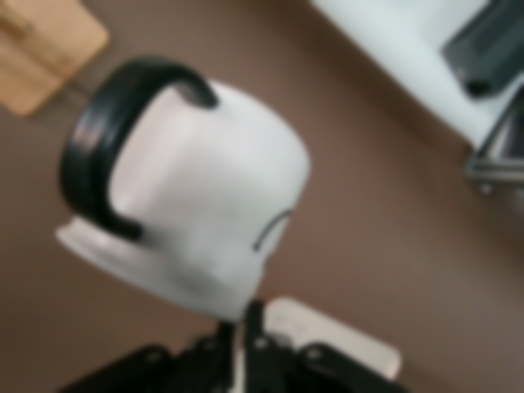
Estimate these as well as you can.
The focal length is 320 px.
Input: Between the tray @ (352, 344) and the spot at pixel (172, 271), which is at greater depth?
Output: the tray @ (352, 344)
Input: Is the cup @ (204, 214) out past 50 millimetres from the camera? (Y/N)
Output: Y
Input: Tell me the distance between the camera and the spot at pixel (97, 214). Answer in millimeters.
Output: 84 millimetres
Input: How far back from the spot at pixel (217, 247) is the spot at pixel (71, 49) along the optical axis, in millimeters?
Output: 302 millimetres
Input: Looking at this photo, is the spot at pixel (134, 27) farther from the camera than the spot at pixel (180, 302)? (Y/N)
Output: Y
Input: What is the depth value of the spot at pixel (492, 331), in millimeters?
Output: 670 millimetres
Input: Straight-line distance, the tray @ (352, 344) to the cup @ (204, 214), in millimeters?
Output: 572 millimetres
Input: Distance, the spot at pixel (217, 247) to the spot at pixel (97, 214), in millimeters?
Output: 42 millimetres
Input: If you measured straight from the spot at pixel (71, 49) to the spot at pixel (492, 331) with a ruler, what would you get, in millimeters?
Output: 919 millimetres
